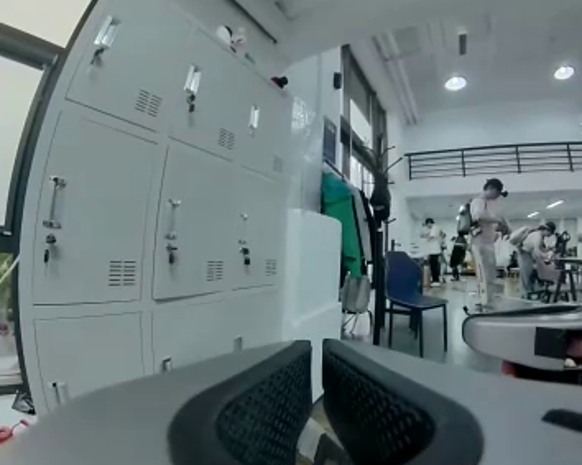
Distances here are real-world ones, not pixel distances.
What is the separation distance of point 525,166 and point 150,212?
25.643 feet

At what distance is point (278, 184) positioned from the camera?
108.5 centimetres

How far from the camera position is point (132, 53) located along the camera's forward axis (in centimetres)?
53.0

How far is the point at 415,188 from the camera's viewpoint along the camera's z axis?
5.881 metres

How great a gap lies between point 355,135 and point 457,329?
3200 millimetres

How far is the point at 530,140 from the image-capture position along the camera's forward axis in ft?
15.106

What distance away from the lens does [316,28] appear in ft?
5.134

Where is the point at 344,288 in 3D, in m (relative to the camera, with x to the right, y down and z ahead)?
(0.575, 0.615, 2.633)

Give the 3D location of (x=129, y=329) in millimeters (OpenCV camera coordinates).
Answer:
(-422, 252, 574)

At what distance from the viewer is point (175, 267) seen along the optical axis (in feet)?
2.273

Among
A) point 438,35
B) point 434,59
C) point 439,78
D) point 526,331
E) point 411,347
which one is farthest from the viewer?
point 439,78

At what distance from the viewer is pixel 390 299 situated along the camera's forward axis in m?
1.948

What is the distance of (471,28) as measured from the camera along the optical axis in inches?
127.18

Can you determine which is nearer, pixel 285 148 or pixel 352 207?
pixel 285 148

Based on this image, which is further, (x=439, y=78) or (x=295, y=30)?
(x=439, y=78)

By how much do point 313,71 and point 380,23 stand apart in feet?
3.316

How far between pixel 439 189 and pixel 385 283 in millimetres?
4994

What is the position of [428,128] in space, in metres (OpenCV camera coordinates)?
(3.748, -2.861, 5.900)

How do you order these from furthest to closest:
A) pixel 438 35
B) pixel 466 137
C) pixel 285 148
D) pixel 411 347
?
pixel 466 137, pixel 438 35, pixel 411 347, pixel 285 148

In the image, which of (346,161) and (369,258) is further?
(346,161)

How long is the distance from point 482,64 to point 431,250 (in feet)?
14.947

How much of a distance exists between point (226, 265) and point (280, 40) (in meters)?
1.872

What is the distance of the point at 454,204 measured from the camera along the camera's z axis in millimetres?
5600
